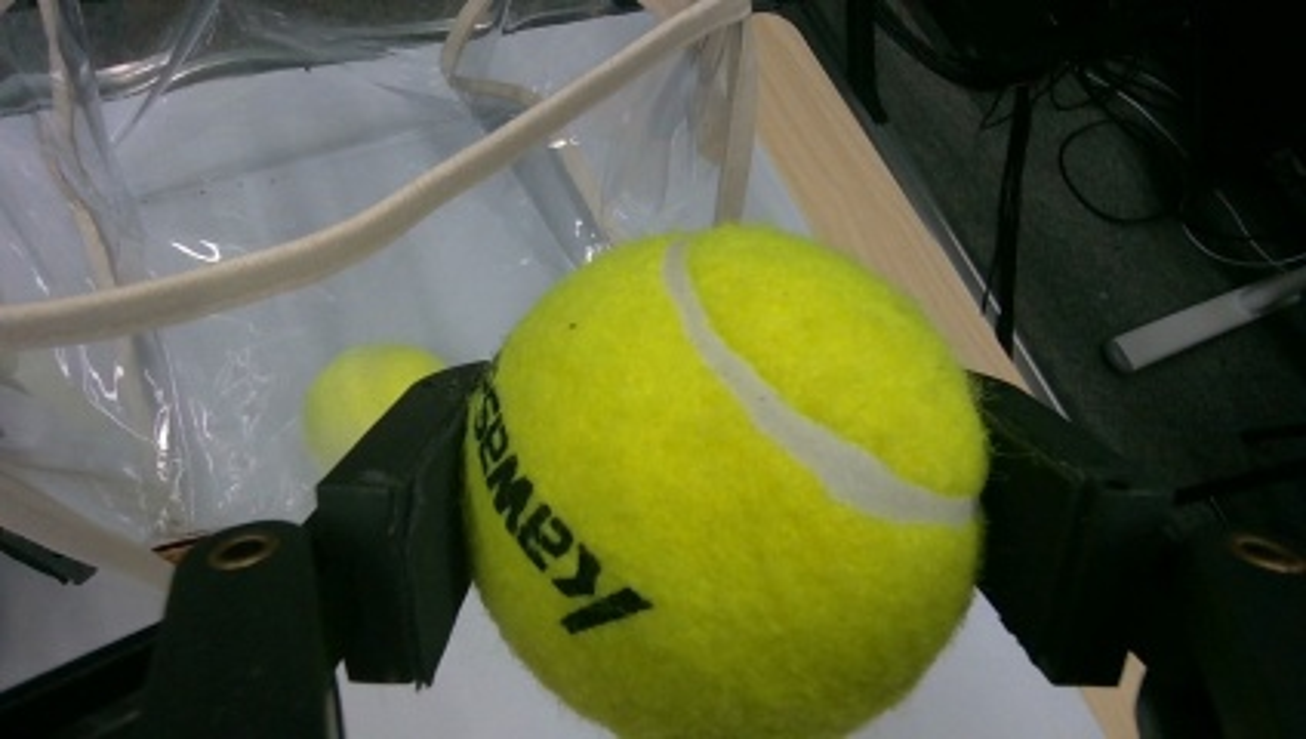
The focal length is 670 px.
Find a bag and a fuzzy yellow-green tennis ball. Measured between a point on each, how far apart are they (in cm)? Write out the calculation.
Bag: pixel (309, 183), depth ≈ 36.1 cm
Fuzzy yellow-green tennis ball: pixel (728, 454), depth ≈ 6.4 cm
Difference in the image plane ≈ 22.1 cm
Depth difference = 36.1 - 6.4 = 29.7 cm
Straight-line distance = √(difference in the image plane² + depth difference²) = √(22.1² + 29.7²) = 37.0 cm
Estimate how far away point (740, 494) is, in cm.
6.3
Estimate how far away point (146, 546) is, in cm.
22.8
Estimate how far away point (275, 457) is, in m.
0.305
